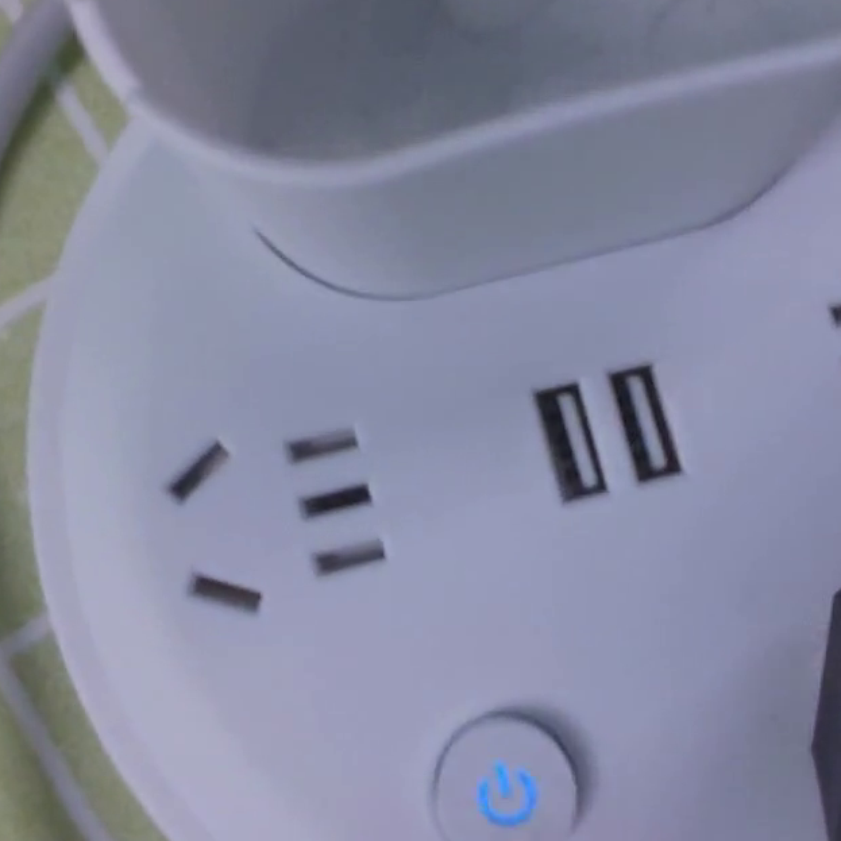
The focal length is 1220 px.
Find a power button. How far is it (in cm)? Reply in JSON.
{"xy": [504, 798], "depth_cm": 12.8}
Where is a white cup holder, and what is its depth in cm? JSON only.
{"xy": [439, 157], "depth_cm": 8.1}
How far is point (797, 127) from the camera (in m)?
0.10
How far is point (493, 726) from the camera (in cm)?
13.0
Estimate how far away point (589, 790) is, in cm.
13.0
